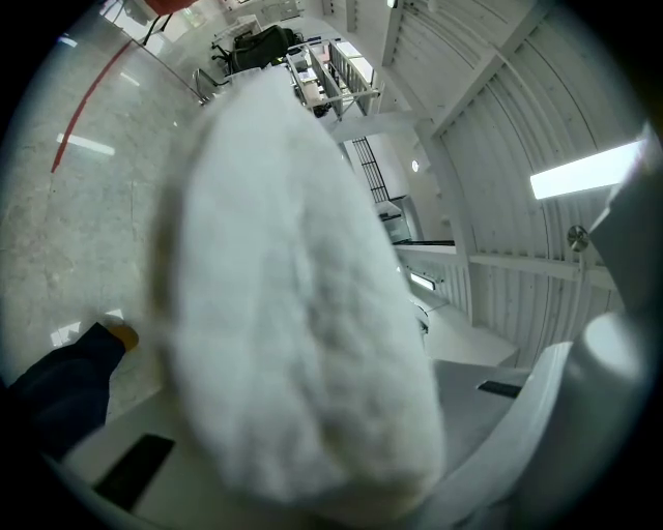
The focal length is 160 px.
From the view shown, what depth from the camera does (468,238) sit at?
171.4 cm

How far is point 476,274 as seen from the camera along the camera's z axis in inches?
69.29

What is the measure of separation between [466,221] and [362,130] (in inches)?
74.58

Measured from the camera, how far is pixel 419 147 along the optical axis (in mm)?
5079

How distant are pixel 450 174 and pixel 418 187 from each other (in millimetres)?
5377

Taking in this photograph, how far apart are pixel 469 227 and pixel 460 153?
986 mm

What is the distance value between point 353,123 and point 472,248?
7.742ft

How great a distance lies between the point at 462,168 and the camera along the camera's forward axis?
4.874 ft

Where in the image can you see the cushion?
[300,310]

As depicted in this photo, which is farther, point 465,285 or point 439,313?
point 439,313

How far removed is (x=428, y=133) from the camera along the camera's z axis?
157.9cm

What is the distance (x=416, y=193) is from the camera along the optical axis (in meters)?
6.116

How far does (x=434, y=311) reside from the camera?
2.763 metres

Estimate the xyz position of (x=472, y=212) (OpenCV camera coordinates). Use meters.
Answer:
(1.901, -0.665, 1.603)

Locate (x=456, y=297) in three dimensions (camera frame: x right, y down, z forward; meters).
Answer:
(2.396, 0.670, 2.464)

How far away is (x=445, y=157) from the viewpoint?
1630 millimetres
